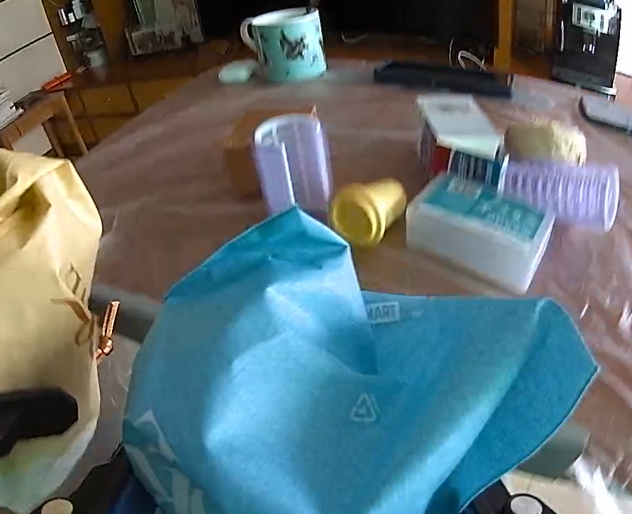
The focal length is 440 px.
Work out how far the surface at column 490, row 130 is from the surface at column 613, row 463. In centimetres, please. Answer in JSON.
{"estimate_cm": 21.7}
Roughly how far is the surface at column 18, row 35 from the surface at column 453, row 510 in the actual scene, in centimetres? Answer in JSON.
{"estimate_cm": 308.9}
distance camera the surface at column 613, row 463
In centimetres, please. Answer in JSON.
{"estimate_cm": 14.4}
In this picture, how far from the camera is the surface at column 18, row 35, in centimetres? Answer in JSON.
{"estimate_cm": 202.3}
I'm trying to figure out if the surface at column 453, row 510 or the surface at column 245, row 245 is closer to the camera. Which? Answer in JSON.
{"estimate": "surface at column 453, row 510"}
